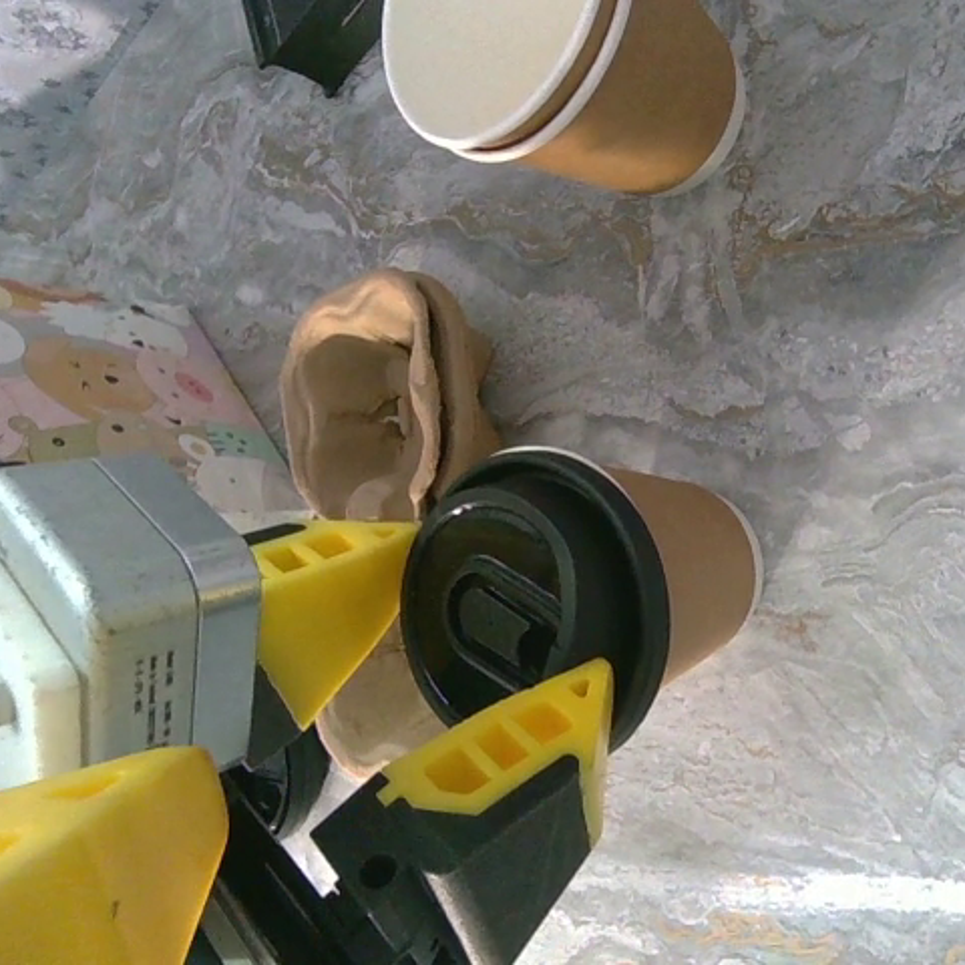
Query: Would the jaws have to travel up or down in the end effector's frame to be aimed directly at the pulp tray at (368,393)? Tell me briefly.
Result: It's down.
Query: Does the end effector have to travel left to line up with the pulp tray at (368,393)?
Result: Yep.
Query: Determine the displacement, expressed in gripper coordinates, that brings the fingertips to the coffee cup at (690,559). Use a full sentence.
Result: Move 2.5 cm to the right, 4.5 cm down and 12.6 cm forward.
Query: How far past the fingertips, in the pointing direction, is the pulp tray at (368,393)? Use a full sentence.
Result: For the fingertips to be even with the pulp tray at (368,393), the arm must advance 29.0 cm.
